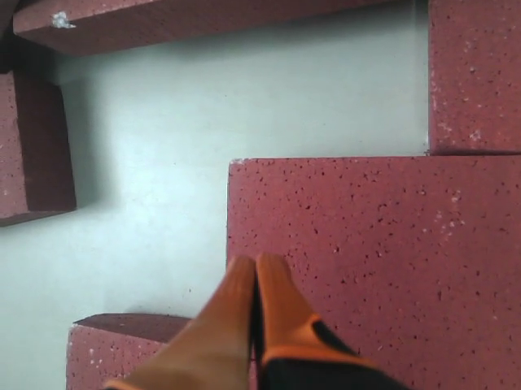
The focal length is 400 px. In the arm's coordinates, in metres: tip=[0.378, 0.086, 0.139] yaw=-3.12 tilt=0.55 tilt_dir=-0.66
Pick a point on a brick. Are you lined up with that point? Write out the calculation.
Brick: at (374, 253)
Spot straight below the gripper: (339, 233)
Gap right in the picture ≈ 0.019 m
Gap up in the picture ≈ -0.009 m
Picture right, in the arm's axes = (cos(yaw), sin(yaw)) = (cos(-3.12), sin(-3.12)) = (-1.000, -0.022)
Picture up, in the arm's axes = (-sin(yaw), cos(yaw)) = (0.022, -1.000)
Move = gap right × picture right + gap up × picture up = 0.019 × (-1.000, -0.022) + (-0.009) × (0.022, -1.000) = (-0.019, 0.009) m
Goal = tip + move = (0.378, 0.086) + (-0.019, 0.009) = (0.359, 0.095) m
Distance to move = √((-0.019)² + 0.009²) = 0.021 m
Lined up (within 0.02 m)? 0.021 ≥ 0.02, so no
